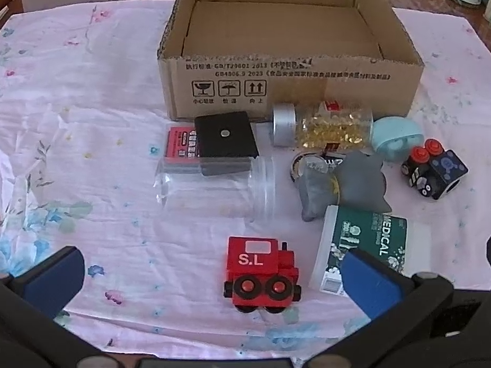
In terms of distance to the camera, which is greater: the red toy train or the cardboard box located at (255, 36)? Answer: cardboard box
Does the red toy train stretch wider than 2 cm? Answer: Yes
